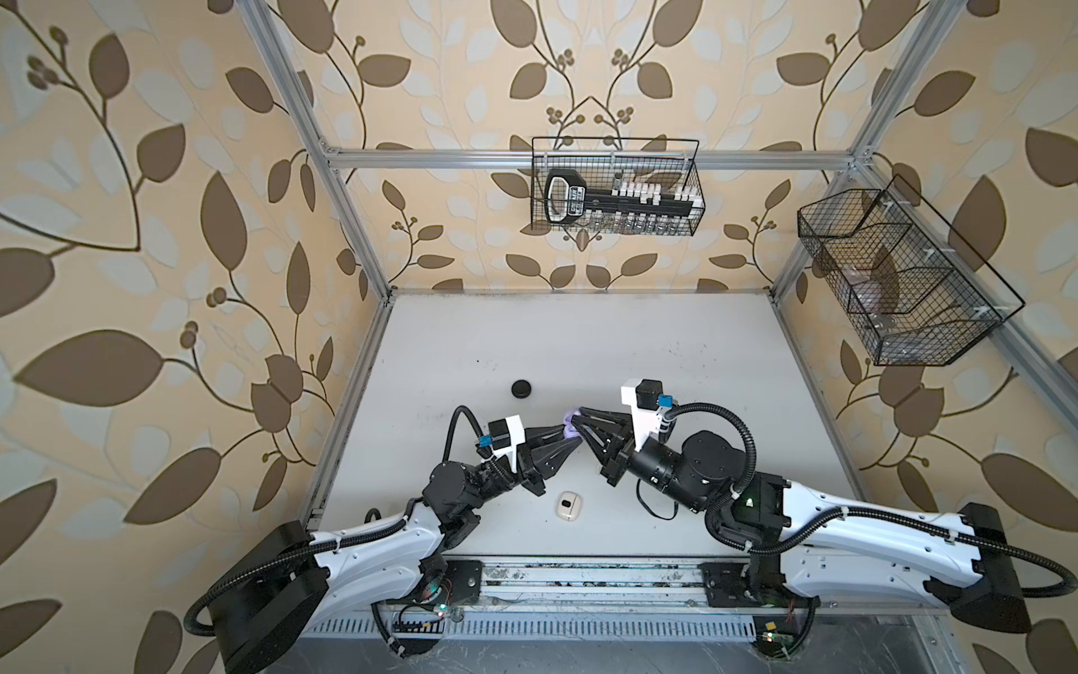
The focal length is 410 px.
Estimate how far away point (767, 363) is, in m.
1.066
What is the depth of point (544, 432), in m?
0.635
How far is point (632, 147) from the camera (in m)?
0.929
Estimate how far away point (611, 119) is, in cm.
88.4
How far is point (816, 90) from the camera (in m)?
0.835
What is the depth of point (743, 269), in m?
1.195
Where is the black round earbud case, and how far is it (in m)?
(521, 388), 1.010 m
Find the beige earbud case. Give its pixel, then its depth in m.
(569, 506), 0.818 m
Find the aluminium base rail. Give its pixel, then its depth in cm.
(498, 581), 76.1 cm
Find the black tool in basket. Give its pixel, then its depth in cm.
(567, 199), 85.2 cm
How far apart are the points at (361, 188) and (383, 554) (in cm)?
84.3
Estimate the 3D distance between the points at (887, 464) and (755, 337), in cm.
39.5
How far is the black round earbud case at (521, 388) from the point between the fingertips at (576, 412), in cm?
41.7
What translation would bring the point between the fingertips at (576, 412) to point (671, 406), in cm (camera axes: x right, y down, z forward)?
11.3, -2.6, -9.6
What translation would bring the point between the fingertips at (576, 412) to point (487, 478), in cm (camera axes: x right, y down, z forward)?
-13.1, 9.6, -0.2
